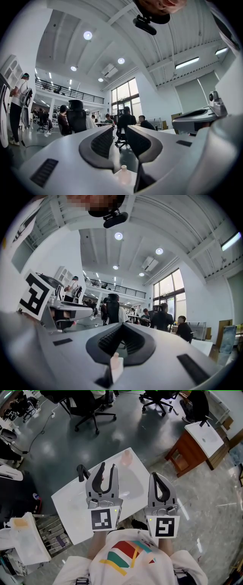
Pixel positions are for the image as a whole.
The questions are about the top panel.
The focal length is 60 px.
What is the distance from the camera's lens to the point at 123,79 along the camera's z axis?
5.833 m

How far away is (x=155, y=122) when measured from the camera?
2747 mm

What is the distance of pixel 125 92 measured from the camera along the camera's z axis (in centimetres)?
568.8

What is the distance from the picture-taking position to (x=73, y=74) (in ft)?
15.306

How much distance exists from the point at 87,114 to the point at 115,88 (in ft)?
17.156

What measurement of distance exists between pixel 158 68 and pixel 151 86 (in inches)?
83.63

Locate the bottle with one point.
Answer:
[122, 174]

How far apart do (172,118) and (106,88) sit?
7.010 meters

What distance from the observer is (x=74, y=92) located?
4713 mm

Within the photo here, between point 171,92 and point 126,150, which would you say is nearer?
point 126,150

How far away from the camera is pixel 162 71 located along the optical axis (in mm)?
2218

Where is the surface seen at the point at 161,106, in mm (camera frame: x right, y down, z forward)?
(2431, 536, 3009)

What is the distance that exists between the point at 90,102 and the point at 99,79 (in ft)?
8.686

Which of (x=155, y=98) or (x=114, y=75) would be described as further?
(x=114, y=75)

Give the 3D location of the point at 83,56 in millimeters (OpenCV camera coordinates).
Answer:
(-3436, -3727, 3929)

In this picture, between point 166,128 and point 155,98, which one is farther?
point 155,98

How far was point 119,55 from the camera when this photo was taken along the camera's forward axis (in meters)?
4.448

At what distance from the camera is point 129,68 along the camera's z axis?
5160mm
